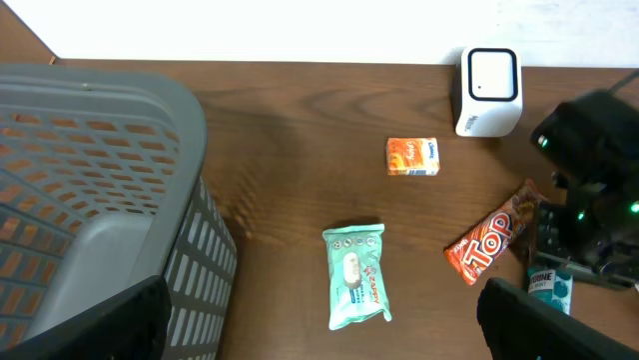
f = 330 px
**Question:** i need the depth for the spot at pixel (190, 67)
(Unit: millimetres) Digits only.
**Answer:** 628

**Question:** Tell me how far into the scene the spot at pixel (473, 14) sits, measured from the camera. (Unit: millimetres) Digits only.
**Answer:** 511

**Question:** Measure the straight-line distance from the spot at pixel (190, 67) to the spot at pixel (150, 60). (Unit: millimetres) Digits only.
**Answer:** 88

**Question:** If I drew a straight line from the spot at pixel (473, 14) to the spot at pixel (270, 76), how long would it be in millimetres? Digits only.
**Answer:** 359

**Question:** Please report the distance between the lens and the spot at pixel (270, 76). (Unit: millimetres) Digits only.
**Answer:** 607

